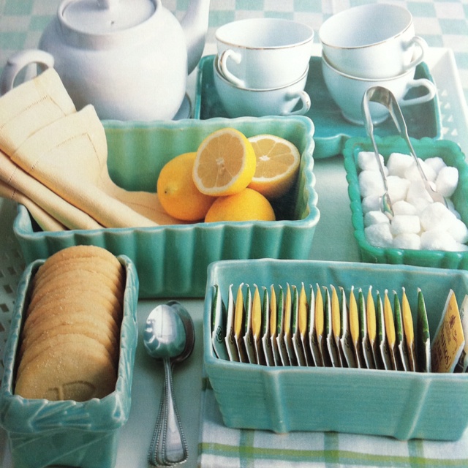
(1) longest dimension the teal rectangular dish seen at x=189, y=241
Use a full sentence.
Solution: The estimate for the length of the teal rectangular dish seen at x=189, y=241 is 22.0 centimeters.
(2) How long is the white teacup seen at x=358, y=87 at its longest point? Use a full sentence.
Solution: At its longest, the white teacup seen at x=358, y=87 measures roughly 9.3 centimeters.
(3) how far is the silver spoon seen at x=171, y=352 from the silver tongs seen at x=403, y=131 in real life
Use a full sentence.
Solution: The Euclidean distance from the silver tongs seen at x=403, y=131 to the silver spoon seen at x=171, y=352 measures 26.5 centimeters.
